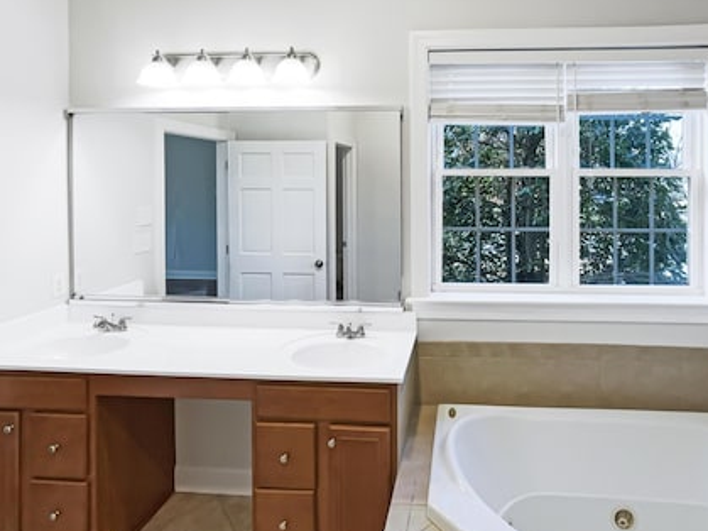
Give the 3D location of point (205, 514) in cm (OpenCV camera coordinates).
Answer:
(-65, 108, 321)

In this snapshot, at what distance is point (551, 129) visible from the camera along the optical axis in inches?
132

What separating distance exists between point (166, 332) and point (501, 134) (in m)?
1.75

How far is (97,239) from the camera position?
3355 millimetres

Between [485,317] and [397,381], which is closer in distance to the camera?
[397,381]

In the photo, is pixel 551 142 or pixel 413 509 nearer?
pixel 413 509

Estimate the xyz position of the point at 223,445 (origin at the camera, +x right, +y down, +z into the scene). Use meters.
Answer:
(-0.61, 0.83, 3.43)

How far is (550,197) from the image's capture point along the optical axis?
3.39 metres

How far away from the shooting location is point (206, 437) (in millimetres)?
3440

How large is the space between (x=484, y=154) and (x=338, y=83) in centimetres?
74

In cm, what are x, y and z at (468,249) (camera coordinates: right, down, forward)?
(52, -8, 345)

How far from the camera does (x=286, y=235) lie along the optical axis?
328 cm

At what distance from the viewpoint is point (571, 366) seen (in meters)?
3.28

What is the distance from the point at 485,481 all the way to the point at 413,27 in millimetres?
1888

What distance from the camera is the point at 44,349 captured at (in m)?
2.93

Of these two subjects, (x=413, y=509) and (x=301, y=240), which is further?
(x=301, y=240)

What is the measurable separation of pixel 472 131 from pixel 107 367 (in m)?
1.90

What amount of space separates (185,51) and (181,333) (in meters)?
1.27

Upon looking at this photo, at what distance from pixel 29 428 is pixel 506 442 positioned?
6.09 ft

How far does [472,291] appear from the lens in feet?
11.2

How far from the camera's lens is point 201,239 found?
3.32 m
